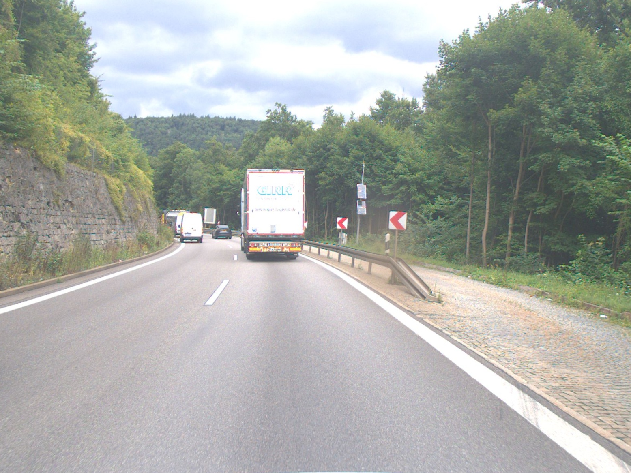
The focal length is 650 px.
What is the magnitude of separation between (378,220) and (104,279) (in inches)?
2165

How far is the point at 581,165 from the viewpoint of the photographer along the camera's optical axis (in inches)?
1155

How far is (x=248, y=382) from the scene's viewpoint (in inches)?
260

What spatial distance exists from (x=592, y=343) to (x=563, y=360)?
229 centimetres

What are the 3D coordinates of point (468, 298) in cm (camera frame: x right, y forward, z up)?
(404, 1724, -155)

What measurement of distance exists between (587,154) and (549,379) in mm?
28952

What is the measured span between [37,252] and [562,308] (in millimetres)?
15102

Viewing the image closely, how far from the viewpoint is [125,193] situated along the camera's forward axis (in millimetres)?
37395

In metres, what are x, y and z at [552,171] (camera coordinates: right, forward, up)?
(11.23, 31.04, 2.95)

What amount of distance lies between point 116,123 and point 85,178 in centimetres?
1180

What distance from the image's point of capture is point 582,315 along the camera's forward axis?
15689 millimetres

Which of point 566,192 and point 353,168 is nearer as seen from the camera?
point 566,192

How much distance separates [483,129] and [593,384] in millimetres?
35501

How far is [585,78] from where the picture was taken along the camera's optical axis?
30.6m

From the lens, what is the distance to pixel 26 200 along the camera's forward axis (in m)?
19.7

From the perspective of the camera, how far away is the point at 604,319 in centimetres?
1519

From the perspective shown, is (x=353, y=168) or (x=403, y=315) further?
(x=353, y=168)

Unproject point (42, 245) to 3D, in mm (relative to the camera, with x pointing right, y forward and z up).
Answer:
(-8392, 20110, -254)

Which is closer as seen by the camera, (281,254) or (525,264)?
(281,254)

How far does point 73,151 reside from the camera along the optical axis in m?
28.4

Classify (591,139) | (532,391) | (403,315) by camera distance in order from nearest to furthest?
1. (532,391)
2. (403,315)
3. (591,139)

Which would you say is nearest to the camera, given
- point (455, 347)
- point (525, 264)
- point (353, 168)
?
point (455, 347)

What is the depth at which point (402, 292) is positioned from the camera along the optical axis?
53.7 feet
